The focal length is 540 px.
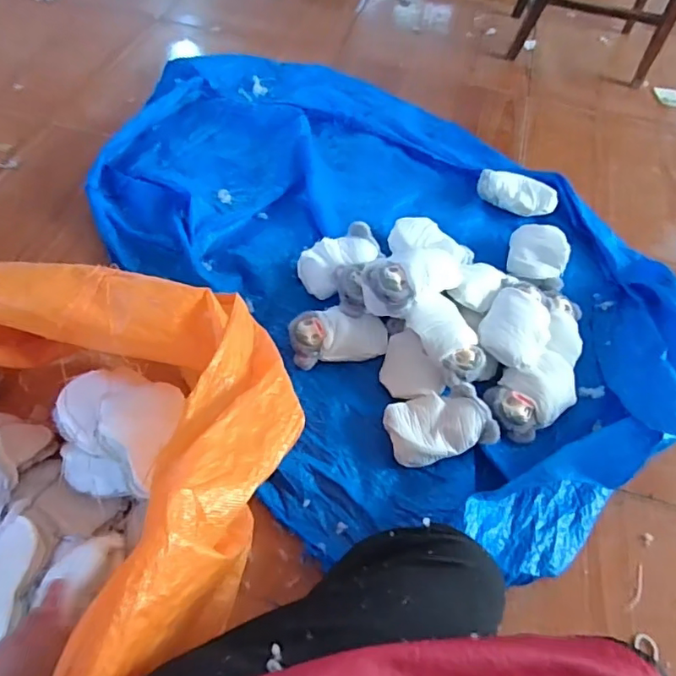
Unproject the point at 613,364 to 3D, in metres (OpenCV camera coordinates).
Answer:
(0.532, 0.051, 1.037)

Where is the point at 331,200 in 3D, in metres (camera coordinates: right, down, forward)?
(-0.015, -0.324, 1.264)

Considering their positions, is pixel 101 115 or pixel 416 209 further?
pixel 101 115

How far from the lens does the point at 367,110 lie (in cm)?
141.4

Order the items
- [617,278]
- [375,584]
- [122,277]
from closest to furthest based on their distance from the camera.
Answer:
1. [375,584]
2. [122,277]
3. [617,278]

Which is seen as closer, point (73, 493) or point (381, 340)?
point (73, 493)

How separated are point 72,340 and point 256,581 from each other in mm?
433

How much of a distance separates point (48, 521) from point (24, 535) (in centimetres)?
4.0

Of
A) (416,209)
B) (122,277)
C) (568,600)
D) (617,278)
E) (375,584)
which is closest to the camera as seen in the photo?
(375,584)

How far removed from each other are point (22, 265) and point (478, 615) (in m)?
0.687

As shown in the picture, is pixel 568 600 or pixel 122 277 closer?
pixel 122 277

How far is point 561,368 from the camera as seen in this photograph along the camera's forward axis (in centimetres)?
97.8

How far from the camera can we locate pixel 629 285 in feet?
3.647

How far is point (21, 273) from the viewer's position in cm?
70.6

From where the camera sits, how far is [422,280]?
0.958 m

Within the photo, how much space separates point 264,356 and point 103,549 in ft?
1.061

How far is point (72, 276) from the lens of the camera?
28.20 inches

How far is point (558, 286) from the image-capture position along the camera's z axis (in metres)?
1.102

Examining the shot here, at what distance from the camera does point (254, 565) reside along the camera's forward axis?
0.806 metres

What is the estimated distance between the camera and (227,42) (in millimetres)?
1637

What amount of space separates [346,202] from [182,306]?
2.051 ft

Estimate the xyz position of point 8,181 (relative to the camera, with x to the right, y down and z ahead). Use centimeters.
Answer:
(-72.7, -34.6, 118.4)

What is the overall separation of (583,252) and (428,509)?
707mm
